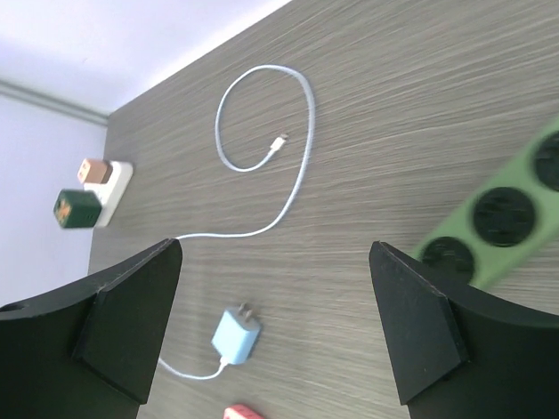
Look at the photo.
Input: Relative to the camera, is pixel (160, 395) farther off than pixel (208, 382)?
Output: Yes.
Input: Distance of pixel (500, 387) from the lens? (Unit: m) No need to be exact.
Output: 0.06 m.
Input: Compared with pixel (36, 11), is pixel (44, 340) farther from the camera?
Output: No.
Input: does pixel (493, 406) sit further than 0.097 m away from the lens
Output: No.
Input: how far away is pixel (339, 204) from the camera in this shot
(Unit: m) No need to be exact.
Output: 0.32 m.
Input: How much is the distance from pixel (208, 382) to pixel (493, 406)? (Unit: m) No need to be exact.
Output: 0.40 m.
